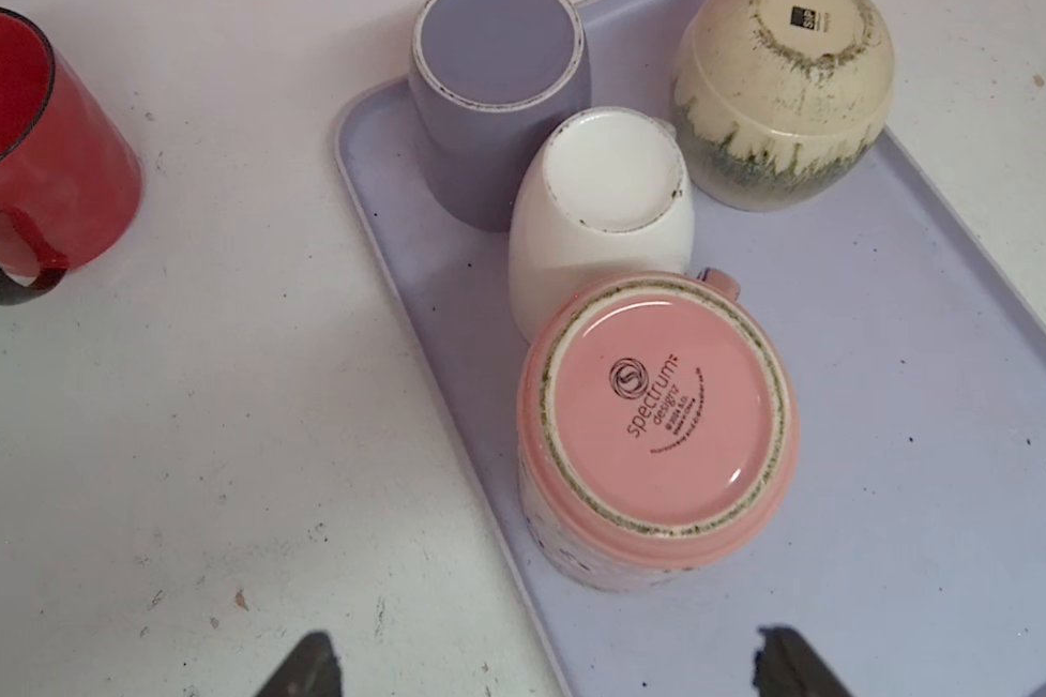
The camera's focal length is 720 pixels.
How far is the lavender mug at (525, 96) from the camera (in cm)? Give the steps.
True size: about 7.7 cm
Opposite edges: (415, 109), (592, 89)
Apparent size = sqrt((592 - 415)^2 + (109 - 89)^2) = 178 px
Depth = focal length * true size / apparent size = 720 * 7.7 / 178 = 31.1 cm
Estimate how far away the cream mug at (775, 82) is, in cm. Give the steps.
True size: about 9.7 cm
Opposite edges: (699, 6), (857, 164)
Apparent size = sqrt((857 - 699)^2 + (164 - 6)^2) = 223 px
Depth = focal length * true size / apparent size = 720 * 9.7 / 223 = 31.3 cm
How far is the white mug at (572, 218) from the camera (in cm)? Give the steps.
True size: about 7.3 cm
Opposite edges: (508, 248), (686, 168)
Apparent size = sqrt((686 - 508)^2 + (248 - 168)^2) = 195 px
Depth = focal length * true size / apparent size = 720 * 7.3 / 195 = 27.0 cm
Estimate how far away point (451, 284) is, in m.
0.35
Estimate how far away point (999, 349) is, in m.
0.35
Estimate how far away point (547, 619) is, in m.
0.30
